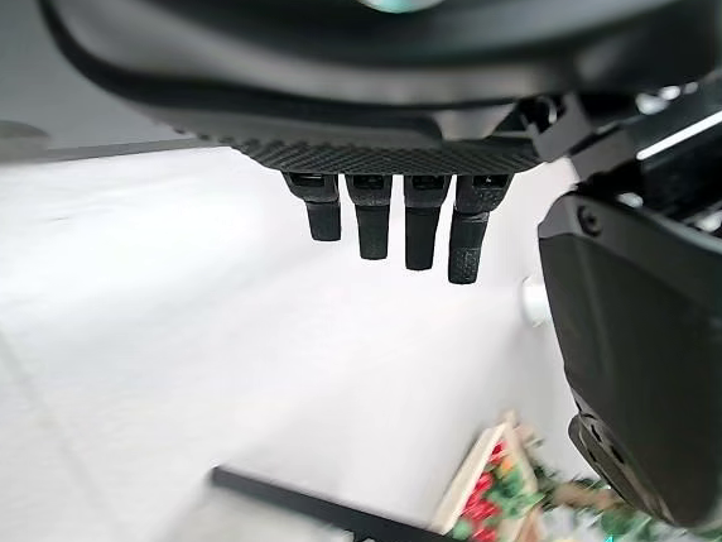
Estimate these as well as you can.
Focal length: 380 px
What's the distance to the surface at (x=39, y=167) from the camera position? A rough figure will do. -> approx. 51 cm
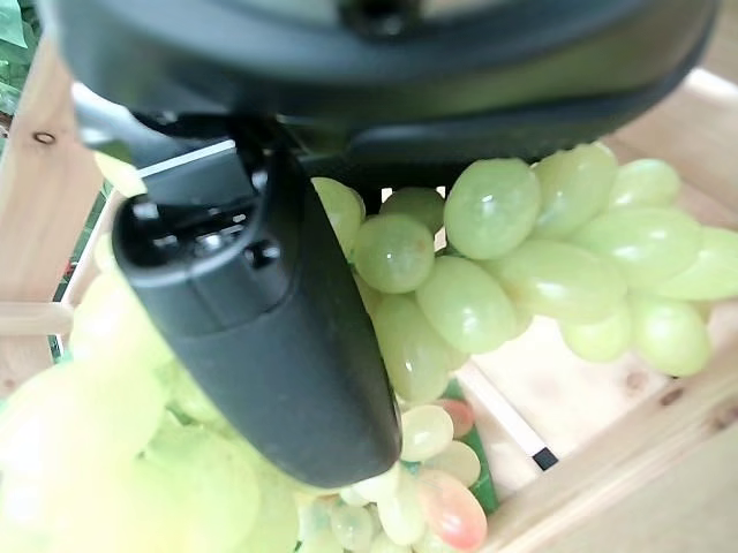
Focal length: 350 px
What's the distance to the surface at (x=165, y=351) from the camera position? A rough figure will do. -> approx. 8 cm
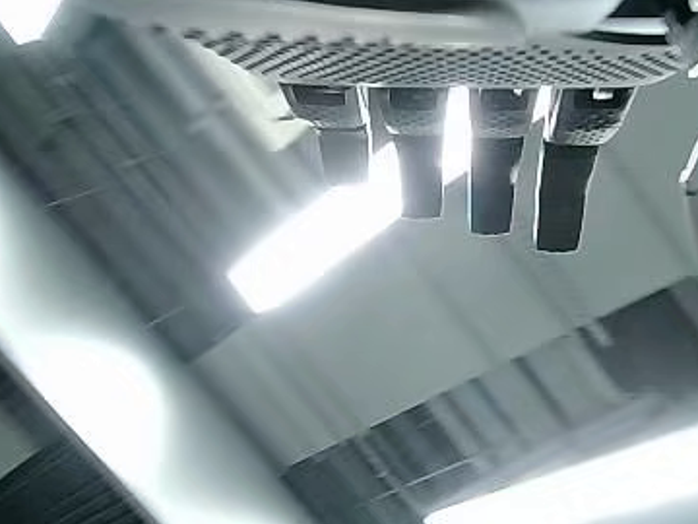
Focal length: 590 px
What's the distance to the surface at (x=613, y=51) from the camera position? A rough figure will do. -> approx. 7 cm
